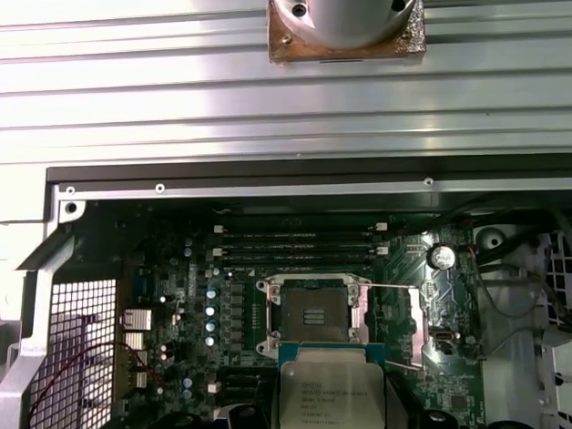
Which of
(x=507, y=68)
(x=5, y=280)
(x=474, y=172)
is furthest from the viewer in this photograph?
(x=507, y=68)

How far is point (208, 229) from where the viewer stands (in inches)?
13.20

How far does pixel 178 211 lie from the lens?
1.041ft

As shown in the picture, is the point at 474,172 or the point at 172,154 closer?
the point at 474,172

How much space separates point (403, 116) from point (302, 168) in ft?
0.718

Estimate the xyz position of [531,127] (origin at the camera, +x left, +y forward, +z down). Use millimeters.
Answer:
(-239, 346, -84)

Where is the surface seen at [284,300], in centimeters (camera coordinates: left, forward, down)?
(0.1, 32.1, 7.6)

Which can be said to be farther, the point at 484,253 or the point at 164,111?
the point at 164,111

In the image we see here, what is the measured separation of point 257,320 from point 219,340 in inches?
1.52

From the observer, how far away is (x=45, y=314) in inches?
7.96

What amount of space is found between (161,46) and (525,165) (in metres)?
0.363

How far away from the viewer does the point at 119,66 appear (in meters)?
0.386

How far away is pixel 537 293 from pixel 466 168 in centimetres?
21.6

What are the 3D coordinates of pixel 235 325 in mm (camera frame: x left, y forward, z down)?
(44, 316, 98)

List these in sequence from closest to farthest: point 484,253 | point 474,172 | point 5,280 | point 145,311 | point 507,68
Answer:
point 474,172 → point 5,280 → point 145,311 → point 484,253 → point 507,68

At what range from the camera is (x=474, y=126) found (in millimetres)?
351

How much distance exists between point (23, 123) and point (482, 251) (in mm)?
487

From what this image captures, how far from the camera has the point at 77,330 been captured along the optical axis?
24.9 cm

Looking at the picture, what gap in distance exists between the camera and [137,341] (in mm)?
301

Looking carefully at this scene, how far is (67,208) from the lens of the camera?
0.637 feet

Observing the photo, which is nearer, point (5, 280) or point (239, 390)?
point (5, 280)

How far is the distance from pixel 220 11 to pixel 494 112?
0.301 m

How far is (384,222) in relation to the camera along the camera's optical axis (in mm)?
322
